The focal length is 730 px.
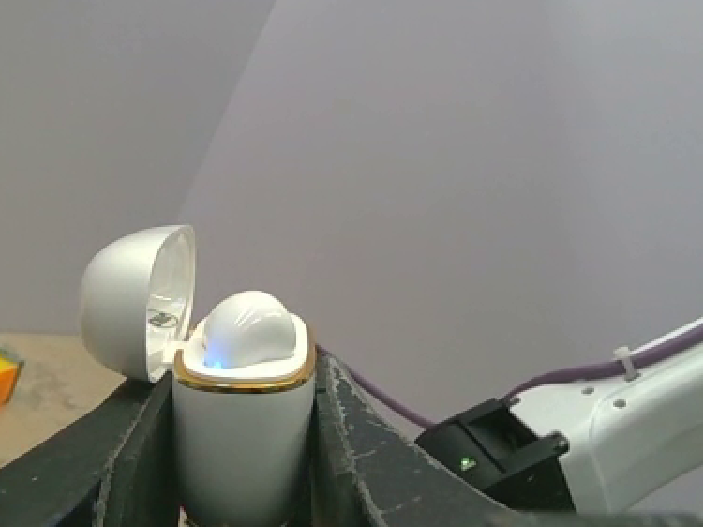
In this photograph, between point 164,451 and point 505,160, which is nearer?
point 164,451

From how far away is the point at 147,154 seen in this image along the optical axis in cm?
93.3

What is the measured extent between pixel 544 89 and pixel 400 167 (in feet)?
0.609

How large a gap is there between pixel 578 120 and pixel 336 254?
1.045 feet

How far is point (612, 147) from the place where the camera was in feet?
2.590

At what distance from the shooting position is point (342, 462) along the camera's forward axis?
0.091m

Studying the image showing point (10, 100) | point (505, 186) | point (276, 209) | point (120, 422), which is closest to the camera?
point (120, 422)

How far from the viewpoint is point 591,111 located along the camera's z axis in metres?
0.801

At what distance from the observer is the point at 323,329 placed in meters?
0.915

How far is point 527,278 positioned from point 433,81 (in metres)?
0.261

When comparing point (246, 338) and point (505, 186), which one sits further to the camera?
point (505, 186)

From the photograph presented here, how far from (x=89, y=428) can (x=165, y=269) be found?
0.036 metres

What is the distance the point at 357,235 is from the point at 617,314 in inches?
12.24

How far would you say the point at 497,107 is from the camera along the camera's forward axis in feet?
2.778

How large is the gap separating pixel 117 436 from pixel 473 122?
80.3 centimetres

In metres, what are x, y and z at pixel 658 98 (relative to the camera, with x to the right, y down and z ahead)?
(0.314, -0.169, 0.774)

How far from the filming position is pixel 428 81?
0.888 metres

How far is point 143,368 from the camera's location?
4.48 inches

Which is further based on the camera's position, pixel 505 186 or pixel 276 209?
pixel 276 209

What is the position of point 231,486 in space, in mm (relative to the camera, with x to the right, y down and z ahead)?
(-19, 35, 114)

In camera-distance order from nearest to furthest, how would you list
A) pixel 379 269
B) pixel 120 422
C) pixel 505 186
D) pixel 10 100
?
pixel 120 422, pixel 10 100, pixel 505 186, pixel 379 269

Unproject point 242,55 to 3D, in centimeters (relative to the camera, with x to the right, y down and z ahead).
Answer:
(-15.1, -28.7, 99.7)

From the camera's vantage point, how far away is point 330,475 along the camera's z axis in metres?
0.089
